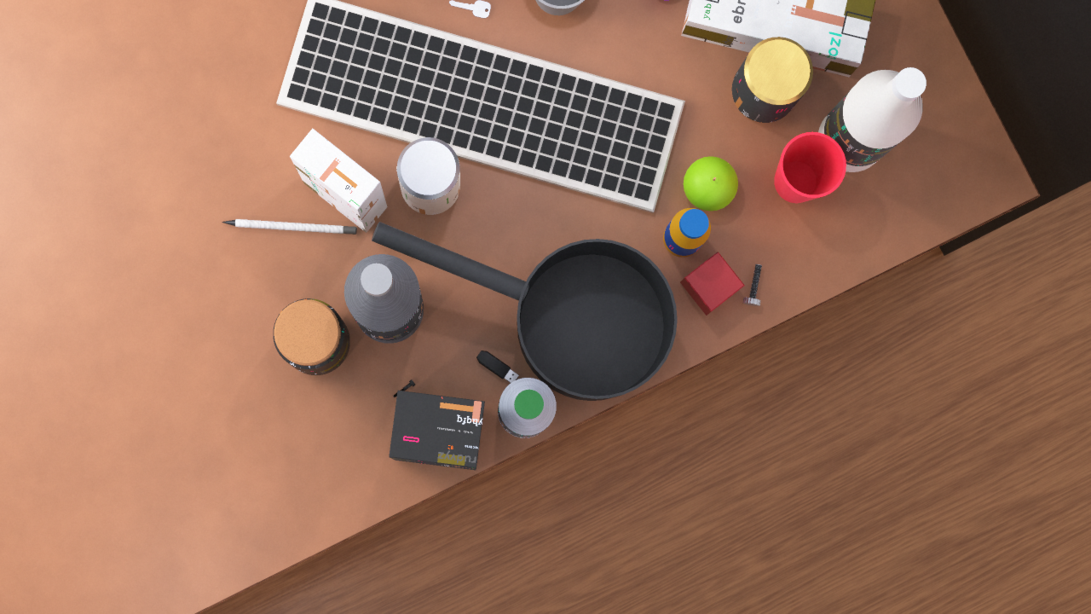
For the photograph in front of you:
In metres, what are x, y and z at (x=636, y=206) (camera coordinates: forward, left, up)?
(2.192, -0.100, 0.111)

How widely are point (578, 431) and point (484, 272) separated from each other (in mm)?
755

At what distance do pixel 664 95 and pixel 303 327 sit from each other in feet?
1.593

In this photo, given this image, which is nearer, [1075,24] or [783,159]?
[1075,24]

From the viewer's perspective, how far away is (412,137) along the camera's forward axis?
2188 millimetres

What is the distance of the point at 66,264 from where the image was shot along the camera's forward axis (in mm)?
2174

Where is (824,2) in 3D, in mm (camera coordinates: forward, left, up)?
(2162, -305, 333)

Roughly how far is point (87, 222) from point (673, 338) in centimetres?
65.7

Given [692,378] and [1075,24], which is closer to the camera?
[1075,24]

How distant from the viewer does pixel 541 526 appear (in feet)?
9.147

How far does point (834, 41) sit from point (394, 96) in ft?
1.598

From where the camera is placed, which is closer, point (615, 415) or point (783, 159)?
point (783, 159)

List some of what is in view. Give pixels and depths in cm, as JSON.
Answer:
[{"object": "pot", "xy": [575, 311], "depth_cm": 218.6}, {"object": "bolt", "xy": [753, 288], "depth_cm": 218.7}]

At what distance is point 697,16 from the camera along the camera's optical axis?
7.070 feet

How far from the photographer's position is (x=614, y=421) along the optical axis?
110.47 inches

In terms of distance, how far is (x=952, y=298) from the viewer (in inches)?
111.86

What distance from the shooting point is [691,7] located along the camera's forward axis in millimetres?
2156

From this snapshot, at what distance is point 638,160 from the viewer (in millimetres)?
2192
